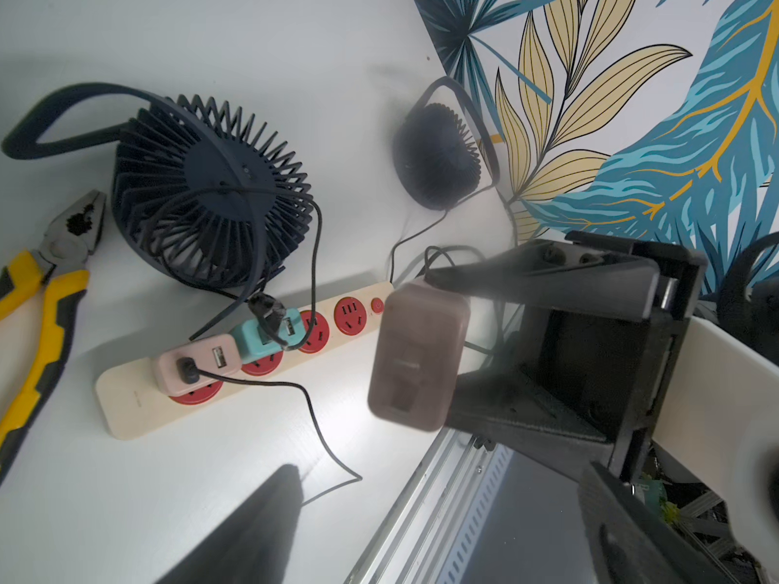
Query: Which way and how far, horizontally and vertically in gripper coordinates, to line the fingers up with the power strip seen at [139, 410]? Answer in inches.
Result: left 7.6 and down 2.8
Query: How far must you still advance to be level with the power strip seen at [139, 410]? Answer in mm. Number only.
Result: 93
